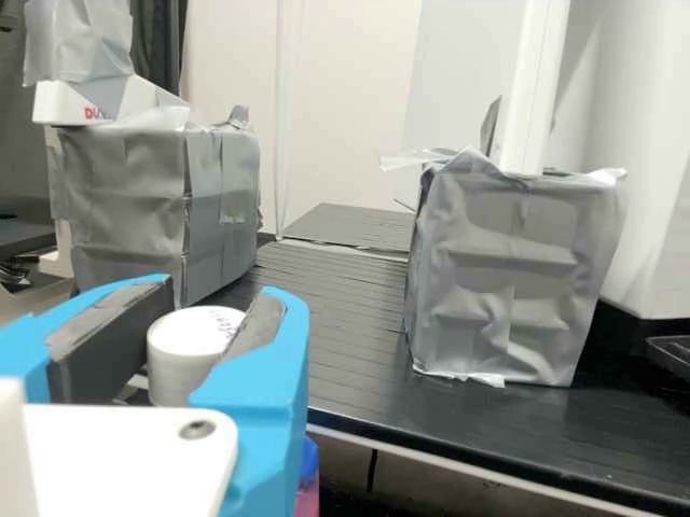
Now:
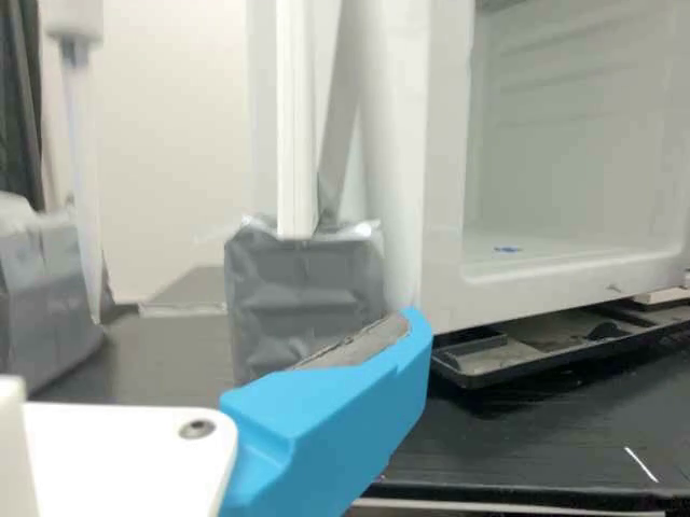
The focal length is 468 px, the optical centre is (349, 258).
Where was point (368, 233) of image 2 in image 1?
[611, 182]
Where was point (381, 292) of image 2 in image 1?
[610, 257]
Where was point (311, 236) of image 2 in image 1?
[539, 176]
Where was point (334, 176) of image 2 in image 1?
hidden
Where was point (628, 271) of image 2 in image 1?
out of view
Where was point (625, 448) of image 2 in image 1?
out of view
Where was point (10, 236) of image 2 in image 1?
[198, 138]
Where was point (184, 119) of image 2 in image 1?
[319, 51]
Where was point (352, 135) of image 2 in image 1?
[576, 63]
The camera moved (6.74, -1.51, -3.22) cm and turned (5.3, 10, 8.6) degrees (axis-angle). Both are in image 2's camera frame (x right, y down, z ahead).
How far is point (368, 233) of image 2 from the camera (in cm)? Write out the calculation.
In image 1: (611, 182)
Lens distortion: small
Corrected for the turn = (611, 182) rotated by (-5.3, -10, -8.6) degrees = (500, 201)
Disparity in x = 500 - 368 = 132 px
Pixels from centre = 500 - 349 = 151 px
Depth = (focal length · move right - pixels from centre · move ahead) / disparity = (468 · 6.74 - 151 · (-3.22)) / 132 = (3154.32 - (-486.22)) / 132 = 3640.54 / 132 = 27.6 cm
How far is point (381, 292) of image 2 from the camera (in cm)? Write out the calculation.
In image 1: (610, 257)
Lens distortion: small
Corrected for the turn = (610, 257) rotated by (-5.3, -10, -8.6) degrees = (512, 268)
Disparity in x = 512 - 381 = 131 px
Pixels from centre = 512 - 349 = 163 px
Depth = (focal length · move right - pixels from centre · move ahead) / disparity = (468 · 6.74 - 163 · (-3.22)) / 131 = (3154.32 - (-524.86)) / 131 = 3679.18 / 131 = 28.1 cm
